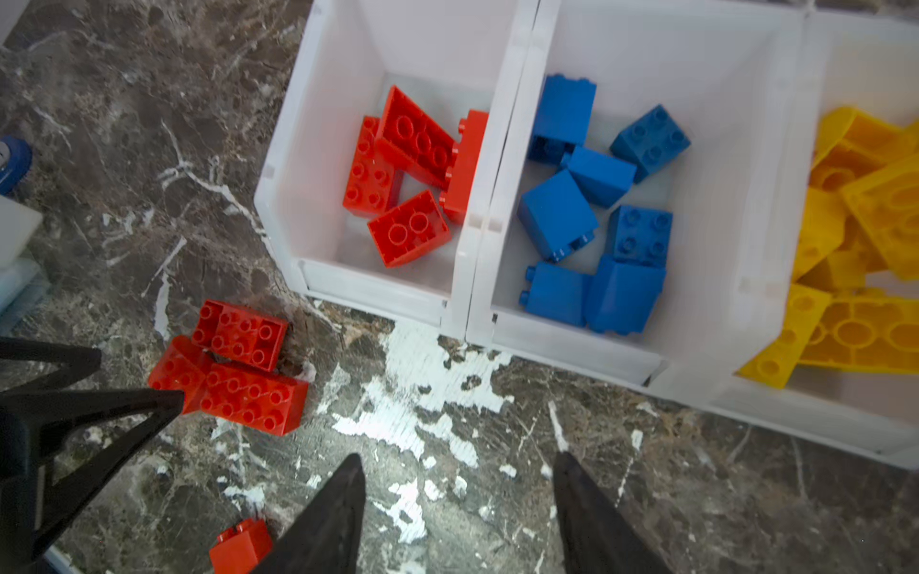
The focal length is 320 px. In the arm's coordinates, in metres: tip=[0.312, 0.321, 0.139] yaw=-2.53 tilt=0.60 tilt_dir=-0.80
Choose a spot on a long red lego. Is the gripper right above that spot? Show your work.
Long red lego: pixel (413, 142)
Where the gripper would land: (476, 392)
Error right in the image ≈ -0.040 m
Error up in the image ≈ 0.152 m
Image right, in the arm's axes = (cos(yaw), sin(yaw)) = (cos(-2.53), sin(-2.53)) = (-0.819, -0.574)
Image up, in the arm's axes = (-sin(yaw), cos(yaw)) = (0.574, -0.819)
Move = error right · image right + error up · image up = -0.040 · (-0.819, -0.574) + 0.152 · (0.574, -0.819) = (0.120, -0.102) m
New position = tip + move = (0.312, 0.321) + (0.120, -0.102) = (0.432, 0.219) m
Length of the move = √(0.120² + (-0.102)²) = 0.157 m
Lined up (within 0.02 m)? 0.157 ≥ 0.02, so no
